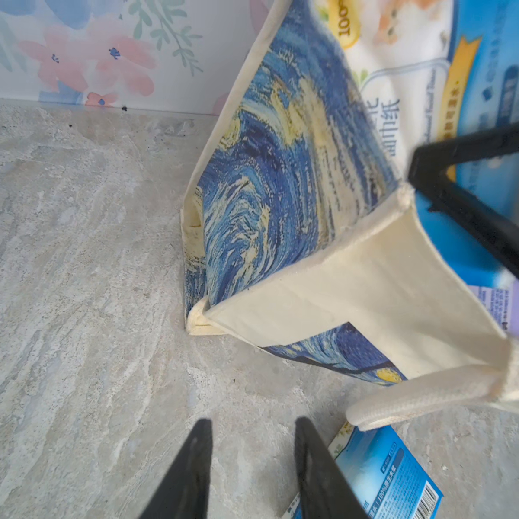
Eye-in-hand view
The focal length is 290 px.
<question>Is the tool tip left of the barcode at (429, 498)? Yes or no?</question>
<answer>yes</answer>
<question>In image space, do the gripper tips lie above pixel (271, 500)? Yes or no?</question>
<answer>Yes.</answer>
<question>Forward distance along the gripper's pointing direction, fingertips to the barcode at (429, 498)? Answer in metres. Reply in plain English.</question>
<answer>To be level with the barcode at (429, 498), the gripper must still advance 0.093 metres.</answer>
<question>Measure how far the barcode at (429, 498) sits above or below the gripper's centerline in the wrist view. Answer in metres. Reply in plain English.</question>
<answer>Aligning the fingers with the barcode at (429, 498), as seen in the wrist camera, takes a vertical move of 0.230 metres down.</answer>
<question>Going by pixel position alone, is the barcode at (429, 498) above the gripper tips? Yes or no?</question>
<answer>No.</answer>
